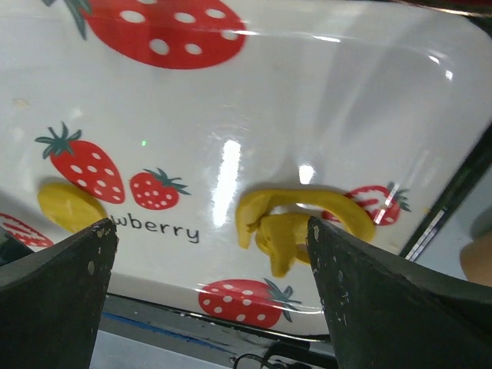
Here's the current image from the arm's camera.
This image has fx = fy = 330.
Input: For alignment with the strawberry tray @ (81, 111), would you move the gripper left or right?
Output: Left, no doubt.
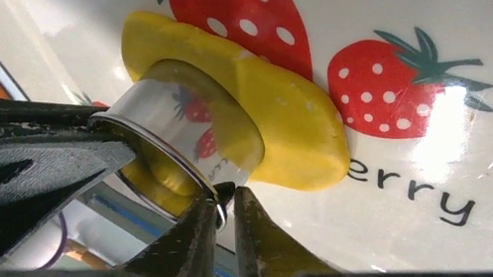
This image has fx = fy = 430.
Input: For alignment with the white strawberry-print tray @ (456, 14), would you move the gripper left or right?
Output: Right, no doubt.
